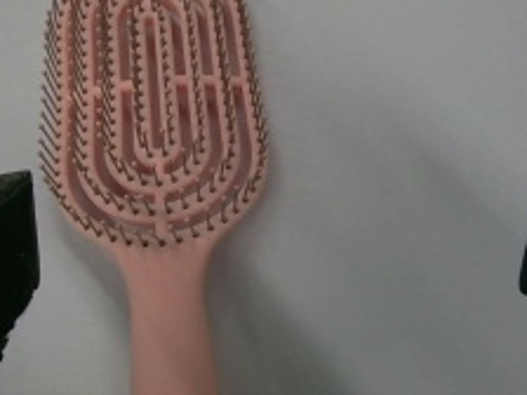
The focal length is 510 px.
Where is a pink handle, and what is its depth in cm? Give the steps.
Pixel: (175, 372)
Endpoints: (133, 342), (211, 337)
Size in the image = sqrt((211 - 133)^2 + (342 - 337)^2) = 78 px
True size: about 2.0 cm
Depth = focal length * true size / size in the image = 510 * 2.0 / 78 = 13.1 cm
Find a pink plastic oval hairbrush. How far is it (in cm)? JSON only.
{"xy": [154, 130], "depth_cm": 16.8}
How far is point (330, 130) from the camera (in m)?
0.181
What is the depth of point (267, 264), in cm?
16.4
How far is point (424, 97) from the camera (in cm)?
18.7
